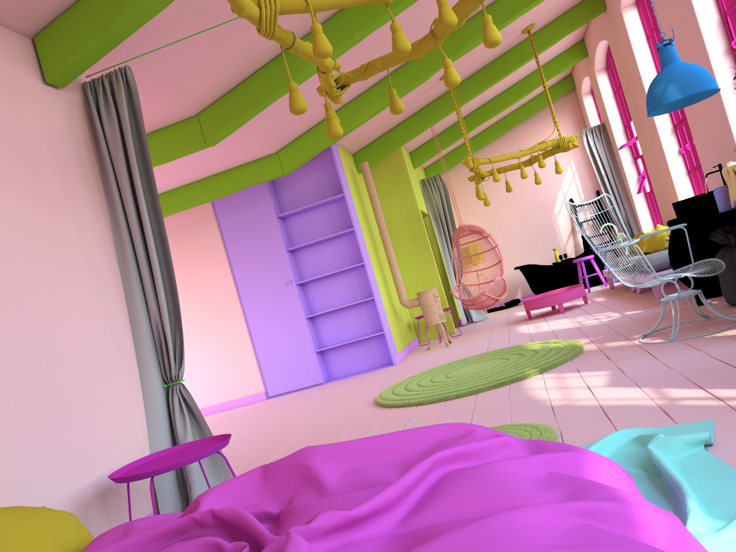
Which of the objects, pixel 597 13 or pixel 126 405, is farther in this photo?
pixel 597 13

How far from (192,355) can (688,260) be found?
6.30 m

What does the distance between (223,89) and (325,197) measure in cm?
320

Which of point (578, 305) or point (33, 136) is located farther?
point (578, 305)

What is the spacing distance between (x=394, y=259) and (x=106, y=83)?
17.9ft

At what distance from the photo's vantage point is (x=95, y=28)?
11.9ft

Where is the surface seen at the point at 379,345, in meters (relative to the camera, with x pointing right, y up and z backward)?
(0.16, -0.83, -8.55)

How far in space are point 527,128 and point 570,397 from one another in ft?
33.4

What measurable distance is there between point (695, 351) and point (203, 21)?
402 cm

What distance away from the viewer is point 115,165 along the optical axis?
395cm

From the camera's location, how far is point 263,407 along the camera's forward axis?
7935 millimetres

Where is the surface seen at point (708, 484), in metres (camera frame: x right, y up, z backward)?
(1.14, -0.67, -2.14)

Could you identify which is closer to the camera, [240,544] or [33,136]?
[240,544]

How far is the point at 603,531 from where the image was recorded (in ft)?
4.52

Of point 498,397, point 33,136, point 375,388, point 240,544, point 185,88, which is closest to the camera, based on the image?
point 240,544

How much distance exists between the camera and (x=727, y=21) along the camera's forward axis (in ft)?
18.7

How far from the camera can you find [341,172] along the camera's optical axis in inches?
333

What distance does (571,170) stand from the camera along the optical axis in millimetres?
12915

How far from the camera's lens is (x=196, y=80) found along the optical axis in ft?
16.9

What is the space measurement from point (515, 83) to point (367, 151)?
3.28 metres

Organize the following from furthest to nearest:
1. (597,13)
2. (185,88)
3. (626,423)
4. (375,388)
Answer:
(597,13), (375,388), (185,88), (626,423)

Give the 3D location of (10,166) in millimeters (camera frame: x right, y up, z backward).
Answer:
(-1836, 601, -3273)

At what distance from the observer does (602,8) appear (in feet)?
28.6
